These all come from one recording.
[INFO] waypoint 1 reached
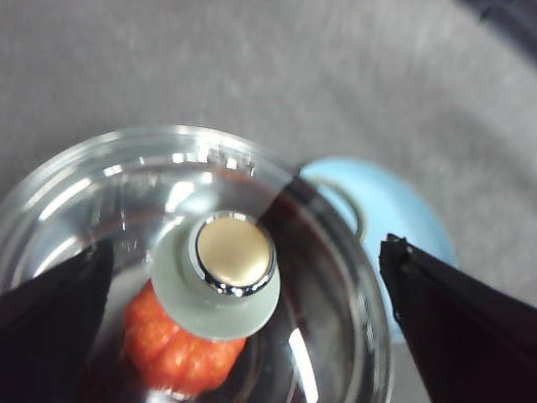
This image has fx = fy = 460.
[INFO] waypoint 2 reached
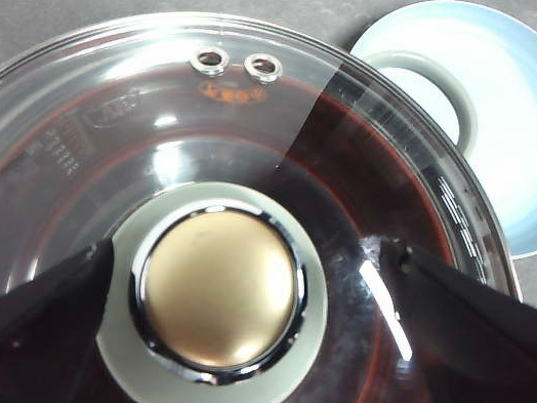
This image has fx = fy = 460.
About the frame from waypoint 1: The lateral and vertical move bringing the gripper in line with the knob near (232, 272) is 0.7 centimeters to the left and 5.7 centimeters down.
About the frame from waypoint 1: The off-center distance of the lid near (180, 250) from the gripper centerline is 3.4 centimeters to the left.
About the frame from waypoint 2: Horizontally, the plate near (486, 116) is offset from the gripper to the right.
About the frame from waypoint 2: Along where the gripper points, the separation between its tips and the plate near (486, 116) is 23.8 centimeters.
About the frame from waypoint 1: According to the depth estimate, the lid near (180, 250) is 23.3 centimeters from the camera.
